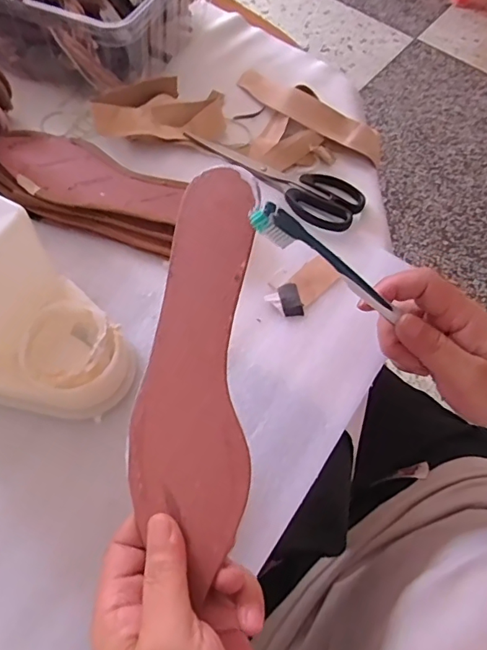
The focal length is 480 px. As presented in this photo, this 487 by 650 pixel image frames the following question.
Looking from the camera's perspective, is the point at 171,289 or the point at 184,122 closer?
the point at 171,289

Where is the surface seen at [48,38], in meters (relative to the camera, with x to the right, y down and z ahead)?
(-0.195, -0.285, 0.478)

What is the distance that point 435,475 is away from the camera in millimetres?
518

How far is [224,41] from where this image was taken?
59.3 cm

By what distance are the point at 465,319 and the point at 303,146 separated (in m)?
0.281

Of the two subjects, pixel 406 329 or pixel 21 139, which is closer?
pixel 406 329

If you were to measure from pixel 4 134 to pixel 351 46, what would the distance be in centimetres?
156.4

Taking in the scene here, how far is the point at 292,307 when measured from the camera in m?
0.412

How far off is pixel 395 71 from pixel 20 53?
1490mm

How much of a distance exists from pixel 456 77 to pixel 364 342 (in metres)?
1.651

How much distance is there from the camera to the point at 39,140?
46.6 cm

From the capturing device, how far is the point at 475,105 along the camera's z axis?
161.1 cm

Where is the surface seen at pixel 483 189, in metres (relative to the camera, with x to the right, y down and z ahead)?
(0.720, -0.406, 1.440)

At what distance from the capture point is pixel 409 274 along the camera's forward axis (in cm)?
32.3

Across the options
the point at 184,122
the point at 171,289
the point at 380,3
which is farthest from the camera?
the point at 380,3

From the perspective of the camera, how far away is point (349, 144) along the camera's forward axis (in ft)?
1.679

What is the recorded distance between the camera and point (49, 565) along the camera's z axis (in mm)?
316

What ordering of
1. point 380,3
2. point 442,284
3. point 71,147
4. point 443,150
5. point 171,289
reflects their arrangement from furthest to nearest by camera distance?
point 380,3, point 443,150, point 71,147, point 442,284, point 171,289

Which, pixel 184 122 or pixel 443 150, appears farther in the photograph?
pixel 443 150

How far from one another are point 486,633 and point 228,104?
1.772 ft

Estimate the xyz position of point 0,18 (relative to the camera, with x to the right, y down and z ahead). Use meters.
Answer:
(-0.239, -0.301, 0.473)

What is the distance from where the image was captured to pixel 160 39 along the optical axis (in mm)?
547

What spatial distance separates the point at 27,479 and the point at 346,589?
28.1cm
